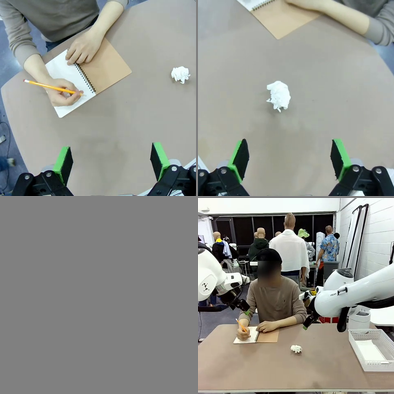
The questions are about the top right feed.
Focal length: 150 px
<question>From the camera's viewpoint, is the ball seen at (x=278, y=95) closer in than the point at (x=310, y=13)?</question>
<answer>Yep.</answer>
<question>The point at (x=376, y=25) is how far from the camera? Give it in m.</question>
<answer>0.382 m.</answer>
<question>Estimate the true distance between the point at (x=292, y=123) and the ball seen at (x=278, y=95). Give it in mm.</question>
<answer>77 mm.</answer>
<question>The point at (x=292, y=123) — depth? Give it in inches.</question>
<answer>13.5 in.</answer>
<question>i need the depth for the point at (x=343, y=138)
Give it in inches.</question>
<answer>14.0 in.</answer>
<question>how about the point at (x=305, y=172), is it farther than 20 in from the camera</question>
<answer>Nope.</answer>
